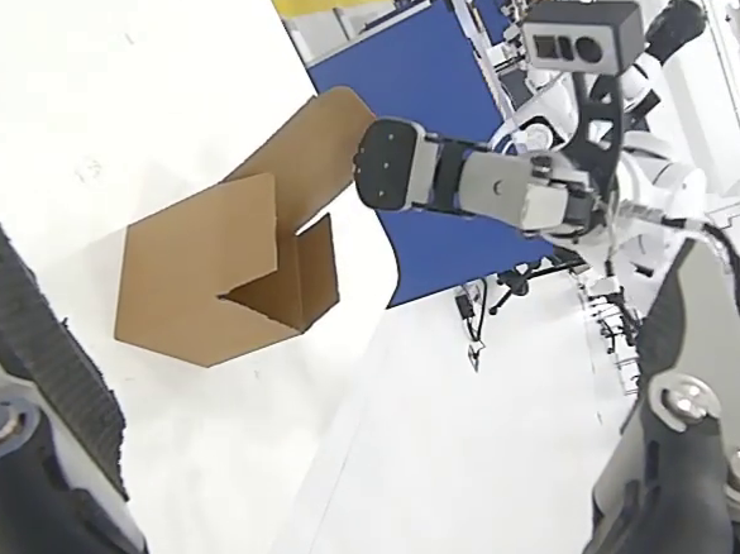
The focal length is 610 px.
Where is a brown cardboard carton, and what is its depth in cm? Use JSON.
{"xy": [223, 276], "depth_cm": 34.5}
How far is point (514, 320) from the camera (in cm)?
404.0
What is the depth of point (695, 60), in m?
6.376
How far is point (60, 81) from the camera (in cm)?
39.1
